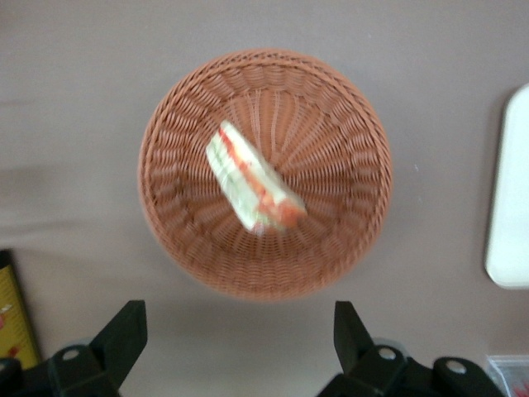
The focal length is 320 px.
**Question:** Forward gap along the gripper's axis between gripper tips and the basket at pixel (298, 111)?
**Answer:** 24.9 cm.

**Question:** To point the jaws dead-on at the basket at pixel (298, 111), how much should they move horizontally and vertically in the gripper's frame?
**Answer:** 5.2 cm to the right, 12.4 cm up.

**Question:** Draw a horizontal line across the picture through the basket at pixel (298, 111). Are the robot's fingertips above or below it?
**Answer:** Below.

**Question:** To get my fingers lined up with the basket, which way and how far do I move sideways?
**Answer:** 5.2 cm to the right.

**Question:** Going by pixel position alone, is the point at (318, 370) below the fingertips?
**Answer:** Yes.

